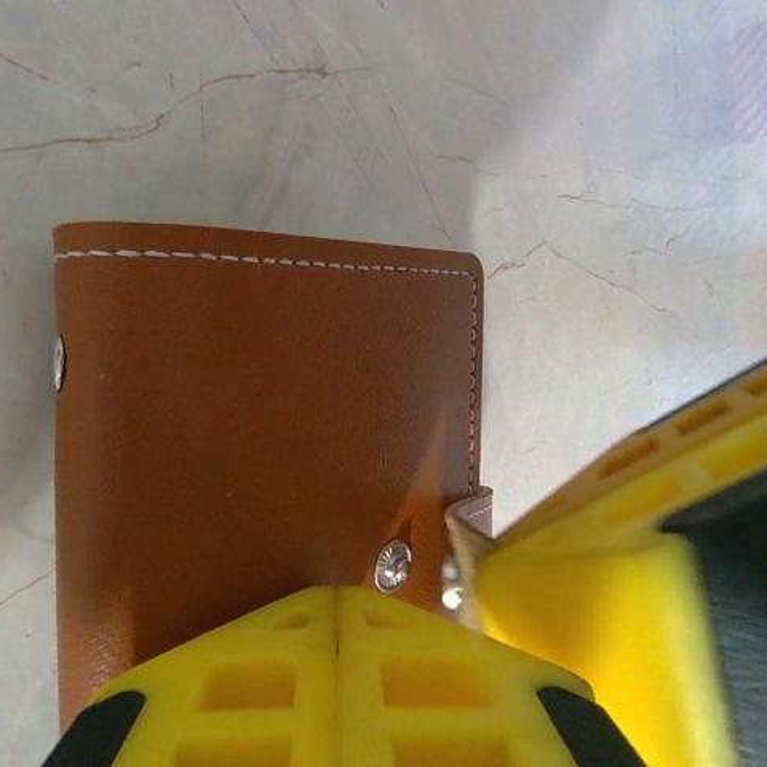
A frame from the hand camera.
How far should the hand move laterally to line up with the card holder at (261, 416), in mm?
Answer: 10 mm to the left
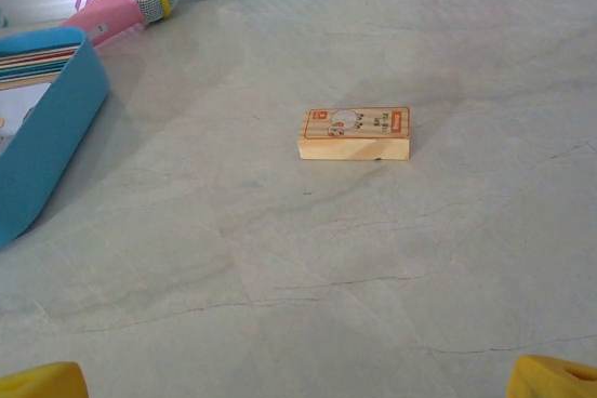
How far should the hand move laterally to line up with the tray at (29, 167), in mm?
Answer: 149 mm to the left
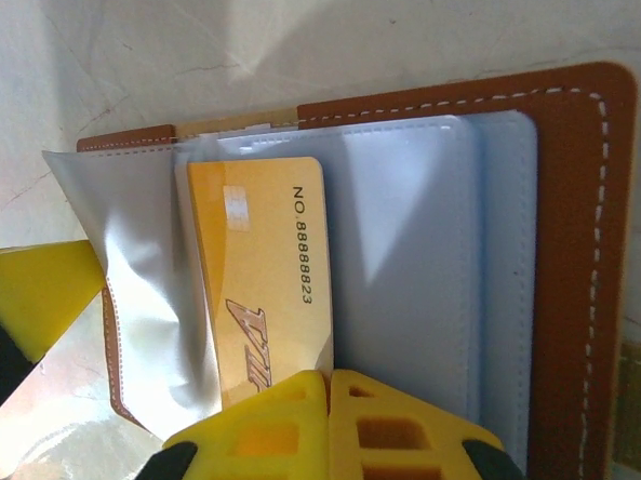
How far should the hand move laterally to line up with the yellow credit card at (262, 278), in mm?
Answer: 15 mm to the left
